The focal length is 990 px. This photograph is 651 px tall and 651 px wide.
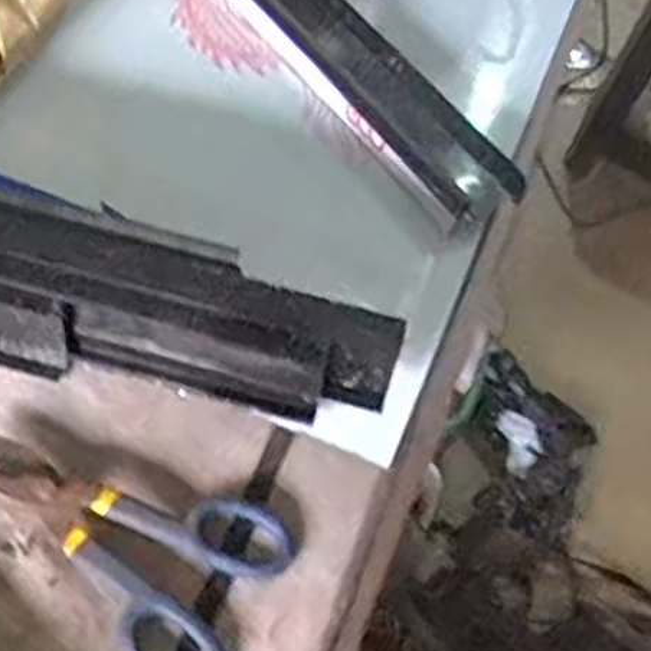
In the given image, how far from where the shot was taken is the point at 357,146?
760mm

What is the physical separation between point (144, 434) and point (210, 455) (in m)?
0.044

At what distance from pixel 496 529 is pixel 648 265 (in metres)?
0.668

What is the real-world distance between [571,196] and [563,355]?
1.069ft

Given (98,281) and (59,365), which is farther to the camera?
(59,365)

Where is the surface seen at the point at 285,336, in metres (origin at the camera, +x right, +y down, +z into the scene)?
(-0.023, 0.006, 0.558)

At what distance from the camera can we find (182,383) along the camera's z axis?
622 mm

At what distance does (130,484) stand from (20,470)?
0.211 ft

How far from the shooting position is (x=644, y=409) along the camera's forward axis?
5.155ft

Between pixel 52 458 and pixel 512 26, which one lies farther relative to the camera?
pixel 512 26

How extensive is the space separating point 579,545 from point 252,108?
962 millimetres

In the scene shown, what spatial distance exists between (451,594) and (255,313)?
906 millimetres

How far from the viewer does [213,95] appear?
79.2cm

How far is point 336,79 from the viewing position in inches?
30.59

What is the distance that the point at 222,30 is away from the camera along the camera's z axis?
2.700 ft

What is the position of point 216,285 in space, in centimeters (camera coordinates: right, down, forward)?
(-6.2, -2.3, 55.7)

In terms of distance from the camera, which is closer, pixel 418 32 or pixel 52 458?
pixel 52 458

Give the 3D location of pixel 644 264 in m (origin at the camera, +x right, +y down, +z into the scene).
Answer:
(0.588, -0.114, 1.850)

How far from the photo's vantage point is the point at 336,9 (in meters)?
0.818

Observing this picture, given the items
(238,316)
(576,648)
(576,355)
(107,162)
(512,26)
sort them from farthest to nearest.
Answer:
(576,355)
(576,648)
(512,26)
(107,162)
(238,316)

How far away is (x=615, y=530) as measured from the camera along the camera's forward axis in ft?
4.961

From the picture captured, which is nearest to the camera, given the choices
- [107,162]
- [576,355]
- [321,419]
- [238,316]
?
[238,316]

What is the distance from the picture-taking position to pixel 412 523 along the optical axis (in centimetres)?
140.2
